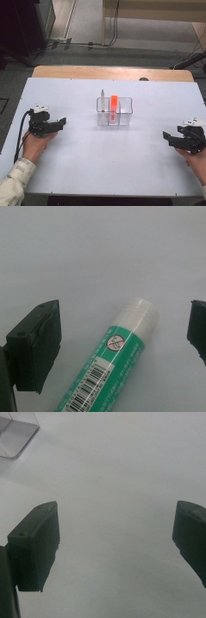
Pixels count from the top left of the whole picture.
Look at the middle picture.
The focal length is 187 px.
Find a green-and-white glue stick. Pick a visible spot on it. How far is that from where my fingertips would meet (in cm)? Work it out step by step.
Where the fingertips would meet: pixel (122, 312), depth: about 11.2 cm
Green-and-white glue stick: pixel (112, 356), depth: about 10.0 cm
Ahead = object depth - fingertip depth = 10.0 - 11.2 = -1.2 cm
Right of the fingertips: about -0.6 cm
Down from the fingertips: about 2.4 cm
Straight-line distance = sqrt(ahead^2 + right^2 + down^2) = sqrt((-1.2)^2 + (-0.6)^2 + 2.4^2) = 2.7 cm
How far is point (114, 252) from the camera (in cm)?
17.5
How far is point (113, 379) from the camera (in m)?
0.095
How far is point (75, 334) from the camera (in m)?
0.130
